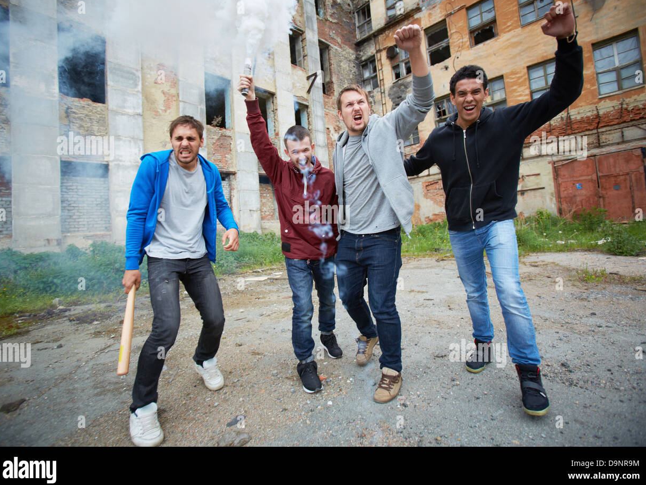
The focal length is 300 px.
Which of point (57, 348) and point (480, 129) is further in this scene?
point (57, 348)

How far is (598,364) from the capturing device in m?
2.32

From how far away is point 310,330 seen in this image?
8.02ft

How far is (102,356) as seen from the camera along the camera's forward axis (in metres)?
3.31

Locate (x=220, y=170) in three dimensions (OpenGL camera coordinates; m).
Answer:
(-4.00, 2.81, -11.57)

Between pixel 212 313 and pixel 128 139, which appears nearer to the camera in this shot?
pixel 212 313

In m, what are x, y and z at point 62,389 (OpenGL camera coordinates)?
(-2.28, -1.28, -2.60)

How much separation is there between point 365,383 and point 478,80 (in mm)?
2452

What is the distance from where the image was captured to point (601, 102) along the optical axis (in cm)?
1109

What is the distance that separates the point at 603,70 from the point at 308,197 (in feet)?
48.7

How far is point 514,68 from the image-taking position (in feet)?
42.6

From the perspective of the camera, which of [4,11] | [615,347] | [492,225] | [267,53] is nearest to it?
[492,225]

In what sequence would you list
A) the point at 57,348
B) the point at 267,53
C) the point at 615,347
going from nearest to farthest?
the point at 615,347 → the point at 57,348 → the point at 267,53

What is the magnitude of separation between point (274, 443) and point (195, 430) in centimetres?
58

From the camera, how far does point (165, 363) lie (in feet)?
10.0

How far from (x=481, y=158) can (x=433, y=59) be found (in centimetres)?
1736

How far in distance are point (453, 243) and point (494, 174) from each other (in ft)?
1.98

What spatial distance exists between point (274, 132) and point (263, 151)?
1209cm

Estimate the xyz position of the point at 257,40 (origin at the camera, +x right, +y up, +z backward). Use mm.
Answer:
(-999, 3058, -4478)

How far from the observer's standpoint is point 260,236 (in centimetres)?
1213

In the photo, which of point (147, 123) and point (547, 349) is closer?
point (547, 349)

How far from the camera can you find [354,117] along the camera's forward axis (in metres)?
2.33

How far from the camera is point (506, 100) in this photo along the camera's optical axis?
44.0ft
